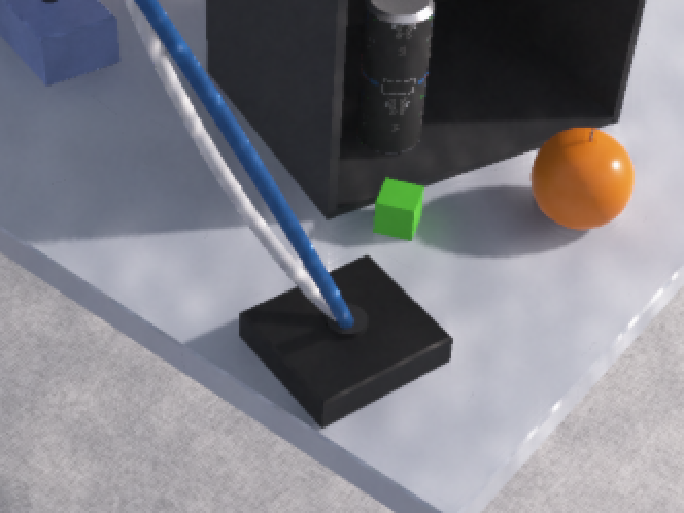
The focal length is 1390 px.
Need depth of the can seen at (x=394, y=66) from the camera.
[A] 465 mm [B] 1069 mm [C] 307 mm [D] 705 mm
[B]
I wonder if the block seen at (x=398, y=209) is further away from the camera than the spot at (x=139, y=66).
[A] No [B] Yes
[A]
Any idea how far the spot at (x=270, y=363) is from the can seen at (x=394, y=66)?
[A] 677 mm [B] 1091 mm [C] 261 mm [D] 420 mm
[C]
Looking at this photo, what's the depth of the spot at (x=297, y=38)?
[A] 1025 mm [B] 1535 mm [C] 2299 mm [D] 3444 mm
[A]
